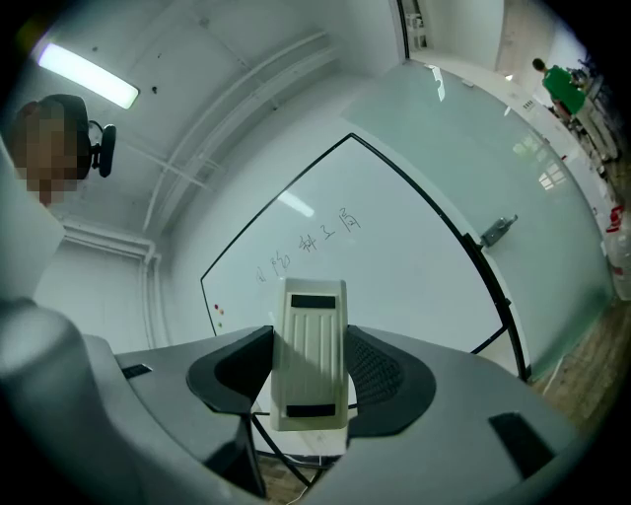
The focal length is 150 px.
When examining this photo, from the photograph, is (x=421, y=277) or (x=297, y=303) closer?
(x=297, y=303)

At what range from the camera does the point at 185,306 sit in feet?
4.720

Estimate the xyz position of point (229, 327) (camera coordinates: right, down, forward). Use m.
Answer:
(-0.445, 0.393, 0.674)

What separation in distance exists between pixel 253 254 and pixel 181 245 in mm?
1971

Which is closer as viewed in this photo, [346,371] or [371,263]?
[346,371]

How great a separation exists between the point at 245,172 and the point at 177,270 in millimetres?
1663

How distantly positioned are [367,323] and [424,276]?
21.5 cm

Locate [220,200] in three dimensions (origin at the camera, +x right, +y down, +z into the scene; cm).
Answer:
(-106.1, -59.8, 147.8)

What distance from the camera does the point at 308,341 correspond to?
0.321 ft

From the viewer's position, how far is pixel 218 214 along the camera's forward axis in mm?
1436

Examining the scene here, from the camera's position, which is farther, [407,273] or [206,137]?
[206,137]

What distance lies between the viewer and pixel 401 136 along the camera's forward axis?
715 millimetres

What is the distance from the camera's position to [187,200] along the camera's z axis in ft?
6.071

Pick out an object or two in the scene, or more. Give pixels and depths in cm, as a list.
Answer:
- eraser (313, 340): 9.8 cm

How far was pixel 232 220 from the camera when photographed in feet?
4.276

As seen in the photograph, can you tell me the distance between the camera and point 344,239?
1.572 feet

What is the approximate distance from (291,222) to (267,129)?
168.8 centimetres

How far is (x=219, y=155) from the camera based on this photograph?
1667 millimetres
